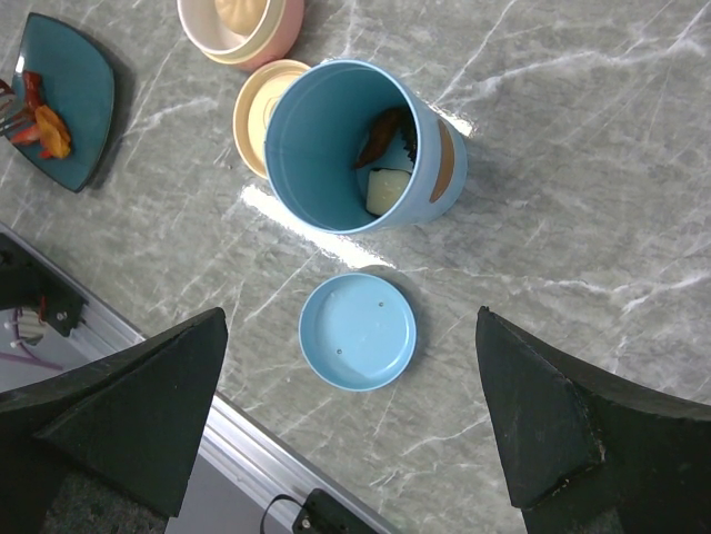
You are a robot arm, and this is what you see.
From the tips of the fingers, how far is it to the pink-beige bowl at (274, 33), in mm? A rough figure will do.
346 mm
